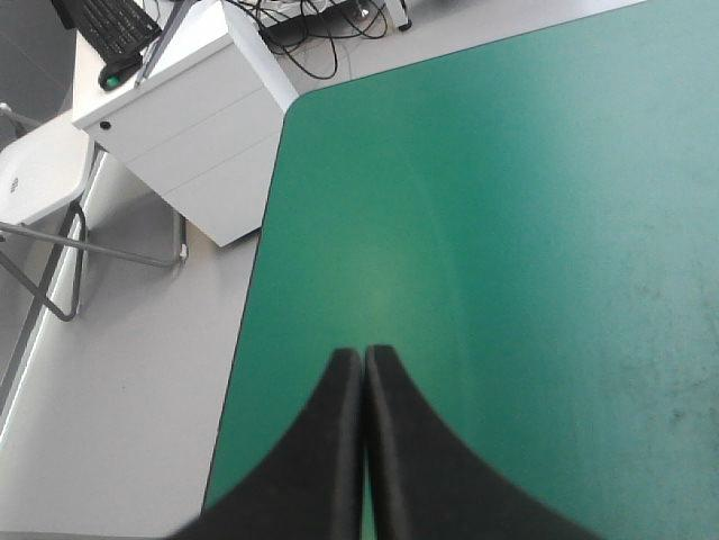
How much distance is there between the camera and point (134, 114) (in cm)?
148.3

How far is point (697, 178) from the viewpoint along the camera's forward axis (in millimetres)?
381

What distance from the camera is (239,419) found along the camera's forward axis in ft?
1.341

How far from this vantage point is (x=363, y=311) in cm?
41.6

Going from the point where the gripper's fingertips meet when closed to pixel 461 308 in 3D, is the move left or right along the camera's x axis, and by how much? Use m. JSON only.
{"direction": "right", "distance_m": 0.073}

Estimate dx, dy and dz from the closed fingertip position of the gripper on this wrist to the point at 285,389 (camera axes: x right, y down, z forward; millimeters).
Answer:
(-52, 76, 287)

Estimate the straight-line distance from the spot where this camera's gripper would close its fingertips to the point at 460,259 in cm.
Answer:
29.9

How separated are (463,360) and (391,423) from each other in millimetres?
295

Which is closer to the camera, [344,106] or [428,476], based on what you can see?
[428,476]

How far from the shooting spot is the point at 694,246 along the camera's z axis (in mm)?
358

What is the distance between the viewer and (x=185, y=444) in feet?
5.316

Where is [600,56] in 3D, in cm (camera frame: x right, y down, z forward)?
(20.0, -15.1, 45.7)

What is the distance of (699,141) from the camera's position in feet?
1.292

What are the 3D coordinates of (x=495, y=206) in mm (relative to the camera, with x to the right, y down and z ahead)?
(107, -27, 421)

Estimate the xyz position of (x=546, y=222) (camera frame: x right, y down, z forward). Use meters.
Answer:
(0.137, -0.014, 0.400)

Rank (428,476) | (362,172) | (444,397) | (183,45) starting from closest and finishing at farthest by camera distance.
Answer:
1. (428,476)
2. (444,397)
3. (362,172)
4. (183,45)

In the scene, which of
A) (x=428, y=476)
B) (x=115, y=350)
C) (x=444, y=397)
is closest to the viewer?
(x=428, y=476)

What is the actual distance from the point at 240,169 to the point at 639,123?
1.434 meters

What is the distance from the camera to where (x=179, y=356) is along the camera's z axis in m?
1.802

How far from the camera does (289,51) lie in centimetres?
228.6

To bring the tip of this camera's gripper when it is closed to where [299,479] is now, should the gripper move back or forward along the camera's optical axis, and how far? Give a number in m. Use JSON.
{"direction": "back", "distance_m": 0.049}

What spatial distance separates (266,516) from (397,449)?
0.023m

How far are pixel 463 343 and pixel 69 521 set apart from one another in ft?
5.658

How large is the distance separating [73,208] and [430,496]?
2.482 m

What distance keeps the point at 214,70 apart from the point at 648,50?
3.964ft

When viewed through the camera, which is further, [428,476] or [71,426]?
[71,426]
